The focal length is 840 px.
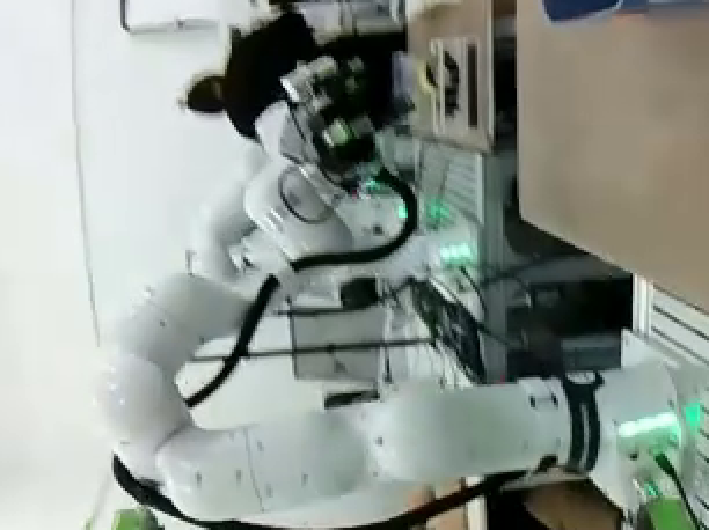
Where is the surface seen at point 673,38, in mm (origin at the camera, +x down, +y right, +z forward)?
(-197, 267, 662)

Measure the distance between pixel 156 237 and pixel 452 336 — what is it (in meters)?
3.022

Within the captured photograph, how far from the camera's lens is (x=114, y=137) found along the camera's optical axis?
4828mm

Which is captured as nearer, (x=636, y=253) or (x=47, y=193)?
(x=636, y=253)

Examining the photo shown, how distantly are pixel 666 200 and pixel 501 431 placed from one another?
0.384 meters

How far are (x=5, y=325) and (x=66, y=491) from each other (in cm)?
112.7

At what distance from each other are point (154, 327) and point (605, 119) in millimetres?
604

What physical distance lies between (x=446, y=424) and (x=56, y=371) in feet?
14.403

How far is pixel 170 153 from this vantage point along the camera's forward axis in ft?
16.115

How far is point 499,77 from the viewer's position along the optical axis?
6.515ft

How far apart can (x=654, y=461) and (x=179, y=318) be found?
63.0 centimetres

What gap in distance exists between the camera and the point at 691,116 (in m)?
0.640

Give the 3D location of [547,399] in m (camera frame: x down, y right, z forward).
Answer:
(0.165, 0.236, 0.999)

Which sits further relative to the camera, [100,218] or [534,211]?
[100,218]

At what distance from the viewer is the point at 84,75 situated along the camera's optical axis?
4730 mm

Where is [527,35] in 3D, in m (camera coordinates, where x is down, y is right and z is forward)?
(-0.312, 0.228, 1.087)

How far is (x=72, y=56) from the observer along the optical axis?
15.132 ft

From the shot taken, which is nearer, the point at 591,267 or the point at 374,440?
the point at 374,440

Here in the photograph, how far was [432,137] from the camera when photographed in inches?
95.46

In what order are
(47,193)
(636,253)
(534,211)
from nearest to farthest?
(636,253) → (534,211) → (47,193)

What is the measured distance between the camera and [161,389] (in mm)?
989

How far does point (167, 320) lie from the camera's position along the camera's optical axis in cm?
106.5

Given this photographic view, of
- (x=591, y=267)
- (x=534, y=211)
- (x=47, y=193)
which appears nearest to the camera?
(x=534, y=211)
